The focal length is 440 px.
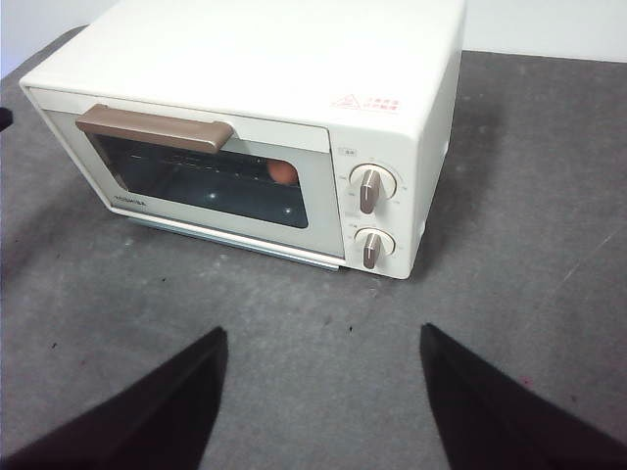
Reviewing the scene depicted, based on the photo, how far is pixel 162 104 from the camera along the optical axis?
0.35 meters

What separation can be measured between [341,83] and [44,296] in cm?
40.5

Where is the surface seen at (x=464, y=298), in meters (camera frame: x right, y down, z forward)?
(0.142, 0.064, 0.436)

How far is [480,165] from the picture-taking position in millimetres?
549

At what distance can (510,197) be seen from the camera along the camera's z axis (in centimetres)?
51.1

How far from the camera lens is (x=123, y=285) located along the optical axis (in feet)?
1.61

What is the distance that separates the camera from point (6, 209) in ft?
1.95

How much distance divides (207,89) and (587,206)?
418 mm

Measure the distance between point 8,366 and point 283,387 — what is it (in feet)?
0.93

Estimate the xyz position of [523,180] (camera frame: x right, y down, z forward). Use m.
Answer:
(0.240, -0.063, 0.525)

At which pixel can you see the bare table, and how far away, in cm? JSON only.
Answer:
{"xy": [323, 324], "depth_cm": 43.5}

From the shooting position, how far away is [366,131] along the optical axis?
0.30 metres

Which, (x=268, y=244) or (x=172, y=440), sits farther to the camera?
(x=268, y=244)

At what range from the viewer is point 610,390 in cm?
36.8

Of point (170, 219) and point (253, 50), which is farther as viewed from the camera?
point (170, 219)

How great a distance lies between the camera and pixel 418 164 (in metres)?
0.31

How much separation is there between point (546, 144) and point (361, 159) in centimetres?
35.2

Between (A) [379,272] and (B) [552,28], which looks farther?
(B) [552,28]
